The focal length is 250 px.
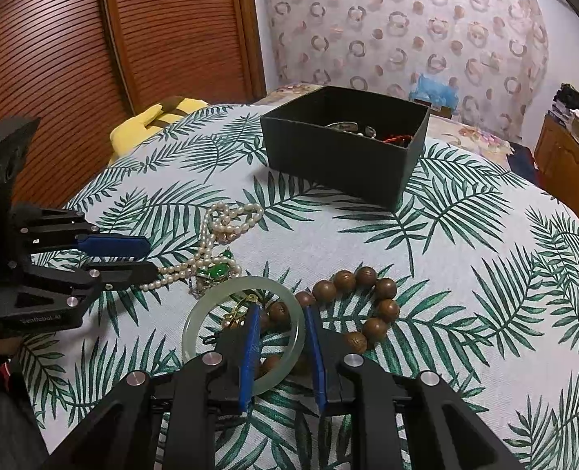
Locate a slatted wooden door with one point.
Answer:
[80, 48]

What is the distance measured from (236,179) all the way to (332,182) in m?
0.093

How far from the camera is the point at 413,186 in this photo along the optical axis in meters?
0.210

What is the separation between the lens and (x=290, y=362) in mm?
110

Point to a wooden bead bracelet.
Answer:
(365, 296)

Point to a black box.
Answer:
[345,145]

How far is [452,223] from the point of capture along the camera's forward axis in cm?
17.6

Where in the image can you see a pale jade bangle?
(295,331)

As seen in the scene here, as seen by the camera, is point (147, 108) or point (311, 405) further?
point (147, 108)

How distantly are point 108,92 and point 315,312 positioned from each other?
0.996 meters

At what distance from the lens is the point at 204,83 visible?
0.969 meters

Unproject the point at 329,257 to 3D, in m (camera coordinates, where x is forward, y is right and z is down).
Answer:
(0.165, 0.026, 0.015)

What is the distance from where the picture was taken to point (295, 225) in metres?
0.189

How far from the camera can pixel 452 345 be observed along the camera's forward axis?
113 mm

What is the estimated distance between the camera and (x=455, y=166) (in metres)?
0.231

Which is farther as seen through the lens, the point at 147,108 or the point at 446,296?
the point at 147,108

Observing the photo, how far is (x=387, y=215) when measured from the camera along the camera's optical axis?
187 millimetres

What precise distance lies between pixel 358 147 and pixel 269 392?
0.165 meters

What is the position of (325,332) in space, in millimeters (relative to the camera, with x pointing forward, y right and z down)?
(95, 15, 39)

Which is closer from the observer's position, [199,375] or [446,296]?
[199,375]

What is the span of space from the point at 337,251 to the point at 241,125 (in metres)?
0.256
